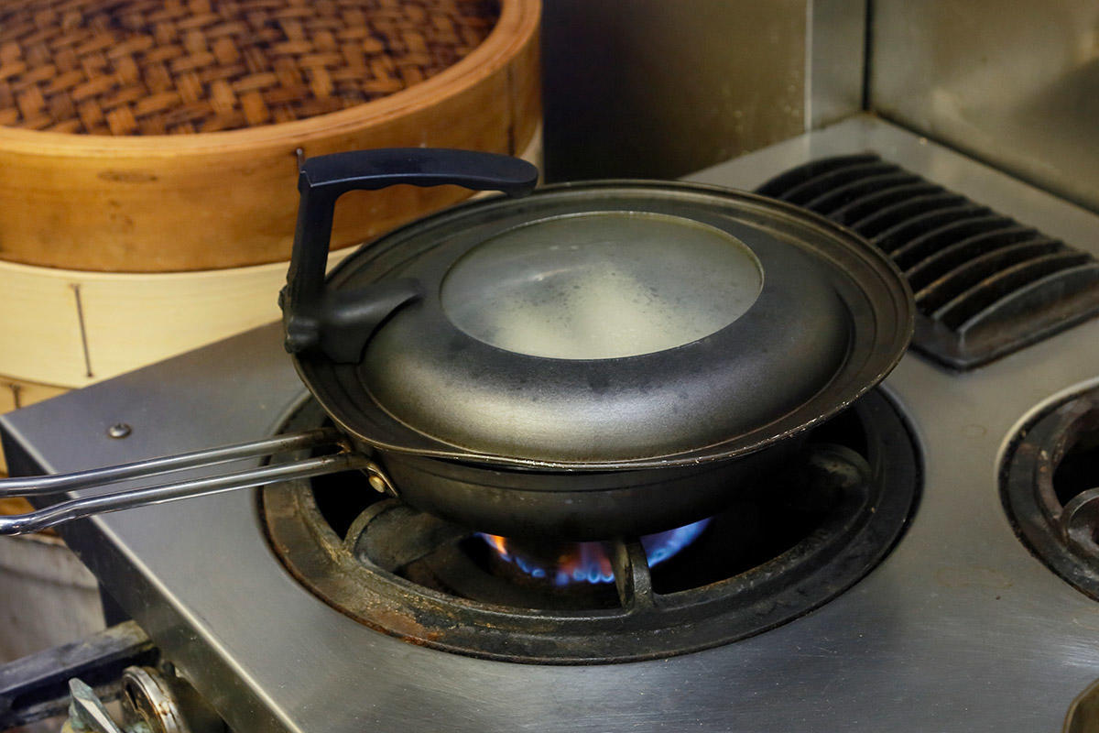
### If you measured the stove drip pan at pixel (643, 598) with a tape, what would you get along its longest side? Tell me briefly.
Estimated 27.6 cm.

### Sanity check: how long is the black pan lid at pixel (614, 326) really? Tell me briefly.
Somewhere around 27.0 cm.

